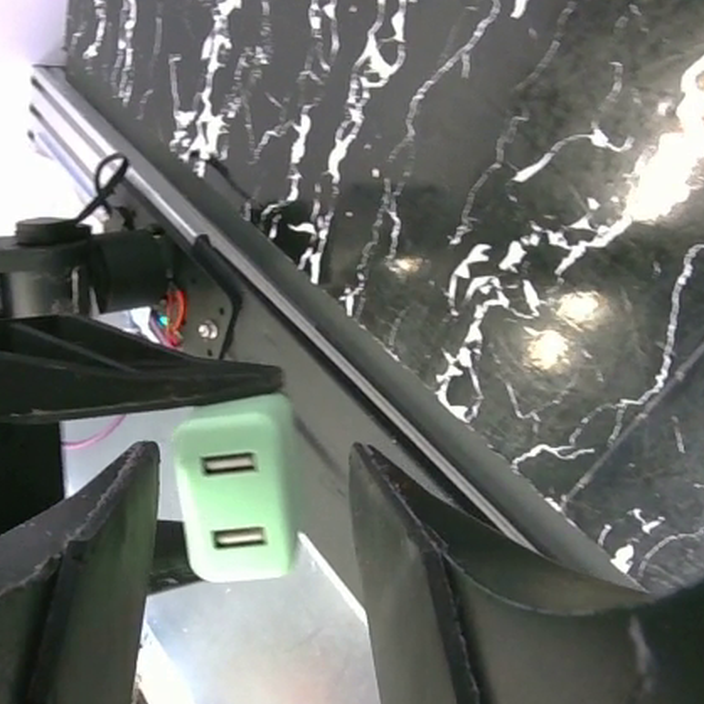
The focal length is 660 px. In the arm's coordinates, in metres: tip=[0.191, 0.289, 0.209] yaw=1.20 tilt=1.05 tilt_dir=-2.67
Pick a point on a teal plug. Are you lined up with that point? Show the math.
Teal plug: pixel (238, 480)
Going straight down, the gripper lands at: (273, 445)
Gap right in the picture ≈ -0.006 m
Gap up in the picture ≈ -0.010 m
Picture right, in the arm's axes = (cos(yaw), sin(yaw)) = (cos(1.20), sin(1.20)) = (0.362, 0.932)
Picture up, in the arm's axes = (-sin(yaw), cos(yaw)) = (-0.932, 0.362)
Move = gap right · picture right + gap up · picture up = -0.006 · (0.362, 0.932) + (-0.010) · (-0.932, 0.362) = (0.007, -0.009) m
Goal = tip + move = (0.191, 0.289) + (0.007, -0.009) = (0.198, 0.280) m
Distance to move = √(0.007² + (-0.009)²) = 0.011 m
Lined up (within 0.02 m)? 0.011 < 0.02, so yes
